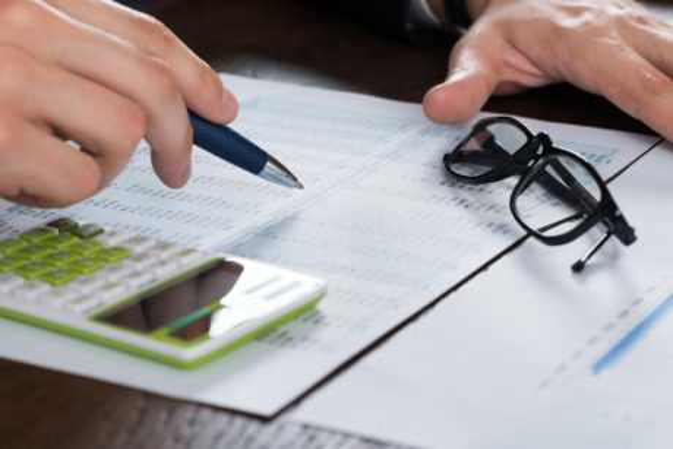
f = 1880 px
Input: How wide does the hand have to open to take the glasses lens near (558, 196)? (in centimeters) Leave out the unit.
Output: 4.6
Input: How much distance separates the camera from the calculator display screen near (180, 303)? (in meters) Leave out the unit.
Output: 0.881
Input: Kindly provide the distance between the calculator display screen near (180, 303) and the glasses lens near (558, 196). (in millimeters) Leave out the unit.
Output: 256
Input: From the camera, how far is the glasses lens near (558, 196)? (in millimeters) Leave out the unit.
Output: 1037
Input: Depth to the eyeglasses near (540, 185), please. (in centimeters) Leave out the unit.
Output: 105.0
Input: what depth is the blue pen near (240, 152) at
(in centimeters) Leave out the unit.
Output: 101.1
